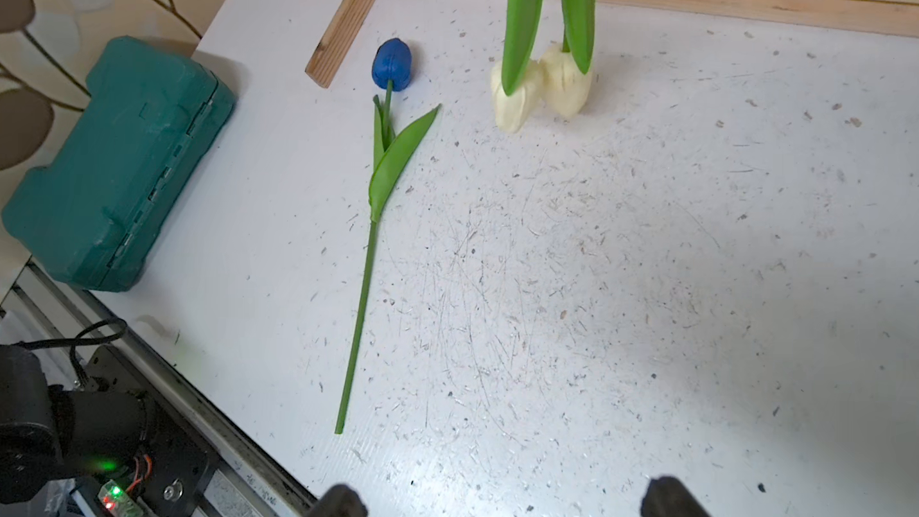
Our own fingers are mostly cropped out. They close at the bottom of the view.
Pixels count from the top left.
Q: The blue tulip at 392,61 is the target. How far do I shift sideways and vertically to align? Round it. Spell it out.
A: Ten centimetres to the left; seven centimetres up.
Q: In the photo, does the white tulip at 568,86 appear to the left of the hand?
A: Nope.
